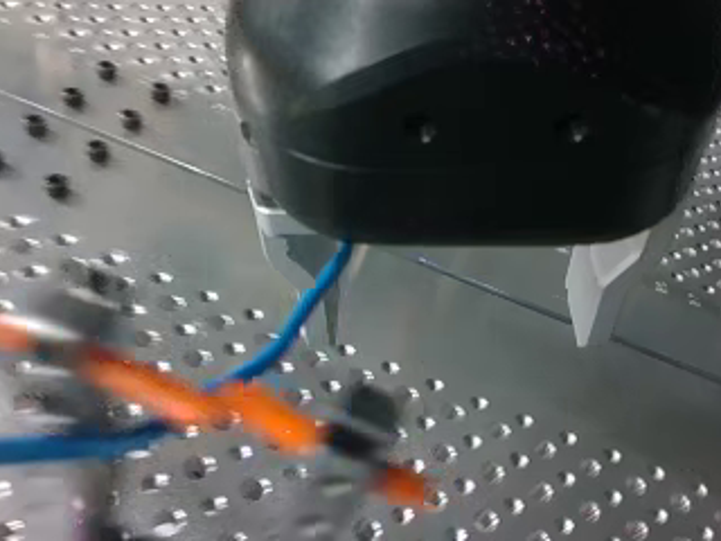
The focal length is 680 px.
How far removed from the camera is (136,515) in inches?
8.45

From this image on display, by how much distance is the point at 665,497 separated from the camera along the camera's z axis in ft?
0.888

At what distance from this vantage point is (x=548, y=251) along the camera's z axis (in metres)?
0.366

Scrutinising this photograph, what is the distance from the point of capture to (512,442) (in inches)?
10.63

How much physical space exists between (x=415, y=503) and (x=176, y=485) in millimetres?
82

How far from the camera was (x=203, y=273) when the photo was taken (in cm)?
29.2

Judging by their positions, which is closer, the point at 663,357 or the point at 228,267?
the point at 228,267

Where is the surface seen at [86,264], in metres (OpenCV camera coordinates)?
(-0.108, -0.002, 0.279)

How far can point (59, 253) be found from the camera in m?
0.279

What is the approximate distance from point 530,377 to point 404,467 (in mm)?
80

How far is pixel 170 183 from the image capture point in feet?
1.065

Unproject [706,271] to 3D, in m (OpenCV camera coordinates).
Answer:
(0.204, 0.001, 0.394)

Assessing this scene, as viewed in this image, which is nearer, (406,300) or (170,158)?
(406,300)

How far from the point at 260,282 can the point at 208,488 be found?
96mm

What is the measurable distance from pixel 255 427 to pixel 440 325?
0.101 metres

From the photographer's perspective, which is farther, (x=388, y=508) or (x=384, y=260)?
(x=384, y=260)

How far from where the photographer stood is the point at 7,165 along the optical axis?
30.6 cm
